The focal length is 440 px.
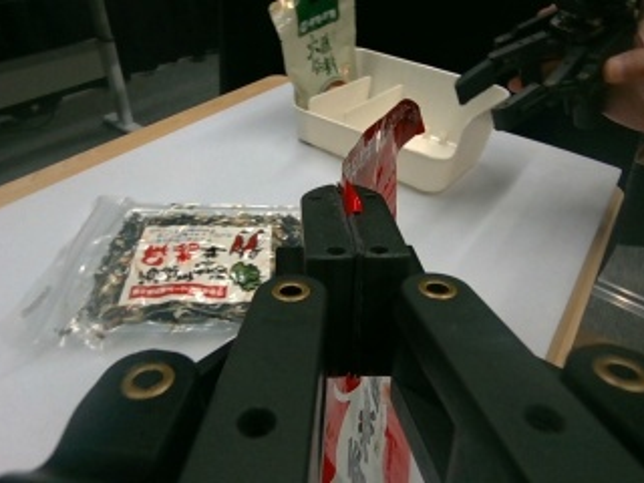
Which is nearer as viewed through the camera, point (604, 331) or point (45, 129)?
point (604, 331)

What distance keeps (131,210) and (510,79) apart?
38.7 centimetres

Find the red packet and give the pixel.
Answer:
[377, 159]

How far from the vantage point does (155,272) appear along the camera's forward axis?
36.3 centimetres

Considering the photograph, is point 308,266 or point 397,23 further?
point 397,23

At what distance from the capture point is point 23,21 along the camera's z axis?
173.4 cm

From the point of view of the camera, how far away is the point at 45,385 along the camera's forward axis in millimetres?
295

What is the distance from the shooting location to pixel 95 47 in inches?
66.01

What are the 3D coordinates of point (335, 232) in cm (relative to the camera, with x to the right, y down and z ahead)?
(0.3, -0.2, 9.7)

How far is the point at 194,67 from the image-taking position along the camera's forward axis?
8.428 ft

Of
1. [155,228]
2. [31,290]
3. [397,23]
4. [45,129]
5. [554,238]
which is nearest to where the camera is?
[31,290]

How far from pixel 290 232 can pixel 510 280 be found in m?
0.208

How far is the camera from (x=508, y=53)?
1.288ft

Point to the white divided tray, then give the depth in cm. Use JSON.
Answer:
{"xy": [429, 168], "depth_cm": 47.3}

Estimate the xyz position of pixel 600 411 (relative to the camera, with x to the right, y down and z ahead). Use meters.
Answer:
(0.036, 0.022, 0.056)

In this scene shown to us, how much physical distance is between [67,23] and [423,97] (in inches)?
76.98

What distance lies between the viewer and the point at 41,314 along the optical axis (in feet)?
1.081

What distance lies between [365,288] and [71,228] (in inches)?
16.70

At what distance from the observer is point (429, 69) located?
0.553m
